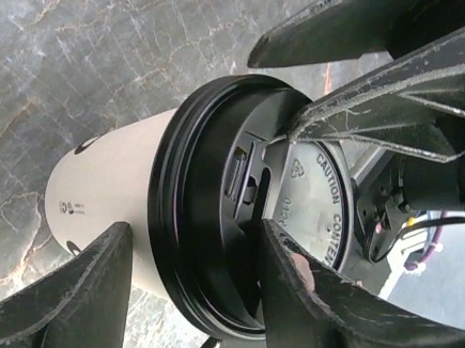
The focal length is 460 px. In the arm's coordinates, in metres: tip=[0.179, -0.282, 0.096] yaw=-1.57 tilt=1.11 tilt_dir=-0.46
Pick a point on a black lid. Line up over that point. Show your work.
Black lid: at (215, 173)
Going straight down, the gripper lands at: (192, 232)
Gap right in the picture ≈ -0.013 m (as if seen from straight overhead; perspective puts the point's pixel right of the landing spot)
Gap up in the picture ≈ 0.017 m
Picture right, in the arm's axes = (cos(yaw), sin(yaw)) = (cos(-1.57), sin(-1.57)) = (0.001, -1.000)
Picture up, in the arm's axes = (-sin(yaw), cos(yaw)) = (1.000, 0.001)
Move = gap right × picture right + gap up × picture up = -0.013 × (0.001, -1.000) + 0.017 × (1.000, 0.001) = (0.017, 0.013) m
Target = tip + move = (0.179, -0.282) + (0.017, 0.013) = (0.196, -0.269) m
Distance to move = √(0.017² + 0.013²) = 0.021 m
Lined up already (within 0.02 m)? 0.021 ≥ 0.02, so no
